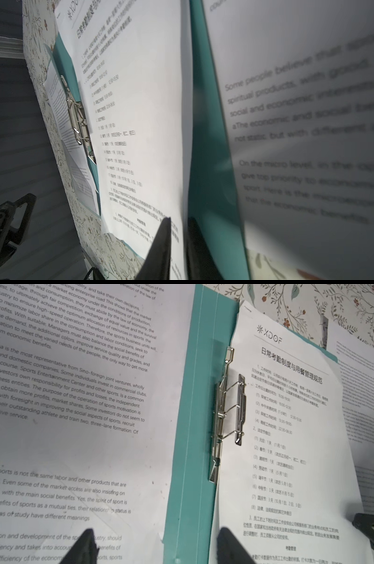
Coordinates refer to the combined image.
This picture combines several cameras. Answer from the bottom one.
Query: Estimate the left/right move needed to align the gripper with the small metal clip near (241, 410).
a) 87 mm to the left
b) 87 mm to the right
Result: b
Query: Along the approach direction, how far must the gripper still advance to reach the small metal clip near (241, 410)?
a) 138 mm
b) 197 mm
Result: a
